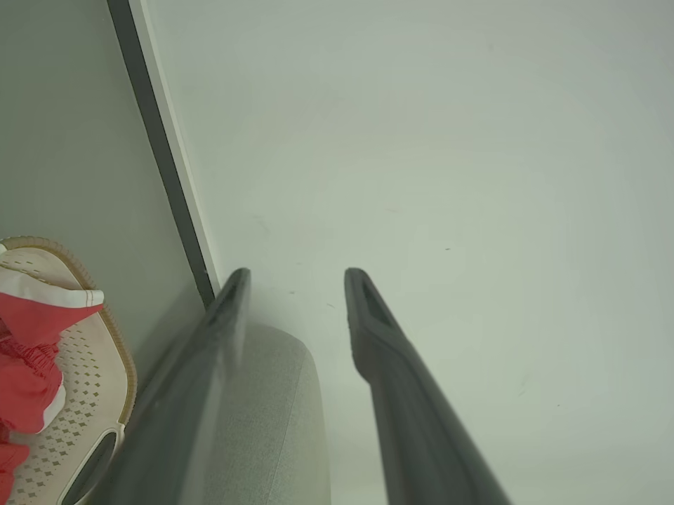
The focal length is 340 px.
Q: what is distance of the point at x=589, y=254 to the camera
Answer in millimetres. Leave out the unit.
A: 704
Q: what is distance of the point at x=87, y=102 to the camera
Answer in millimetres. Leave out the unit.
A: 501
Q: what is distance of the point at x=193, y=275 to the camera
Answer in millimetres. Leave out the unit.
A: 822
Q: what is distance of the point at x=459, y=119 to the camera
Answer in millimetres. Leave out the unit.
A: 597
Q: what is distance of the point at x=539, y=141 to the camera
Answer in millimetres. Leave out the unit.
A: 603
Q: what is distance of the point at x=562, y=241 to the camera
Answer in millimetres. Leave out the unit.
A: 694
